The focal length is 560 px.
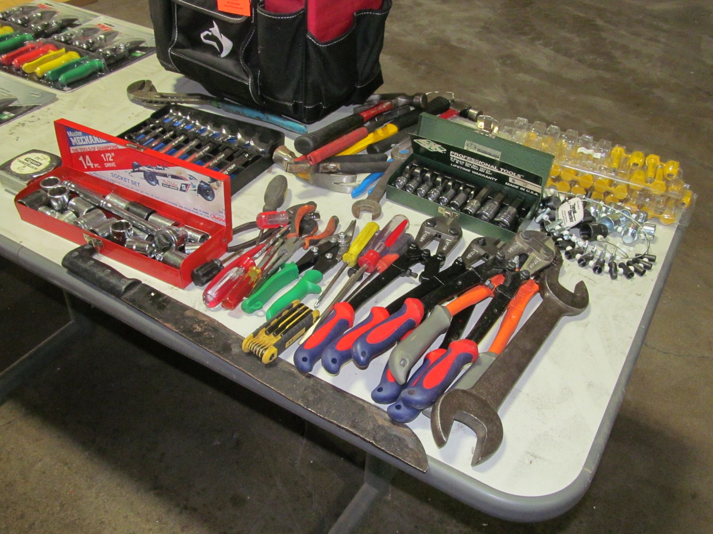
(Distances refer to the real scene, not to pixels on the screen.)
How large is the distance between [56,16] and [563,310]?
179cm

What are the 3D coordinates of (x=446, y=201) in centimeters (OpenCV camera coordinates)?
(19, -14, 121)

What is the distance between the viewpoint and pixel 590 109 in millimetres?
3188

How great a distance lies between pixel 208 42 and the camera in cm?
137

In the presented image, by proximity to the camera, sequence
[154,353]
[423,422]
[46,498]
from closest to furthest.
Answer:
[423,422] → [46,498] → [154,353]

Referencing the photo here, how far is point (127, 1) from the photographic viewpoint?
372 centimetres

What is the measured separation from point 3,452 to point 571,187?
1.68 m

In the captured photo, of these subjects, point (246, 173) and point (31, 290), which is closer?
point (246, 173)

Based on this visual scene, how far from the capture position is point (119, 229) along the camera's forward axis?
1038 mm

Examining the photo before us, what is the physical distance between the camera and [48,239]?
109 centimetres

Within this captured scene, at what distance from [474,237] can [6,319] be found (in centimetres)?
163

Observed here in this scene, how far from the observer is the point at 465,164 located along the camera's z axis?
122cm

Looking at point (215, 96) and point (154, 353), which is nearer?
point (215, 96)

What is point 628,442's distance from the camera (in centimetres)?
174

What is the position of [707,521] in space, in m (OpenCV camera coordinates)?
(0.99, 0.72, 1.57)

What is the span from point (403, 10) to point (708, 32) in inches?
87.9

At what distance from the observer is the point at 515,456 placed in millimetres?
806

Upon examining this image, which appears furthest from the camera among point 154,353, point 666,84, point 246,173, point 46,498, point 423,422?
point 666,84

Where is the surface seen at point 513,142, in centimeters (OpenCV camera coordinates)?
(33, -26, 116)

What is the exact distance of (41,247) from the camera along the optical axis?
107 centimetres

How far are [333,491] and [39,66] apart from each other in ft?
4.71

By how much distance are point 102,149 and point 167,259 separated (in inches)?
11.2

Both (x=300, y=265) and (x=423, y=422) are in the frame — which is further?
(x=300, y=265)
